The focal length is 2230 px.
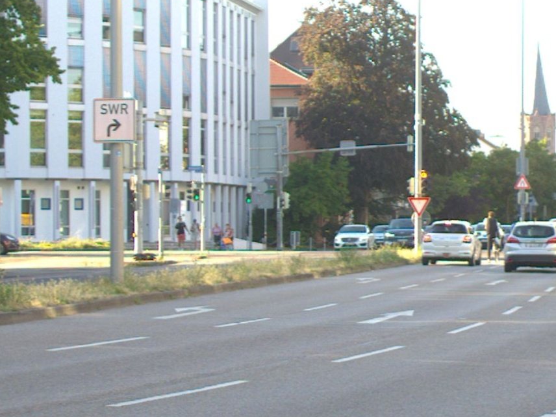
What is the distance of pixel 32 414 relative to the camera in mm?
16111

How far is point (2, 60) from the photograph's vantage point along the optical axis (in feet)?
221

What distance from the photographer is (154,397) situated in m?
17.8

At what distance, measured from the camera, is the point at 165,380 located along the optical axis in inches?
784

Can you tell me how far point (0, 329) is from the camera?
27812 millimetres

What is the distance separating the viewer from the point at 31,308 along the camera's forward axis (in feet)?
98.8

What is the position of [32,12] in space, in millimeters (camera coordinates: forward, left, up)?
(68211, 7500, 5959)

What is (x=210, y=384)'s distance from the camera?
19430mm

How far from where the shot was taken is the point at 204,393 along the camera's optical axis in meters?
18.5

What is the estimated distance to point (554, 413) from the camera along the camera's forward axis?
1708cm
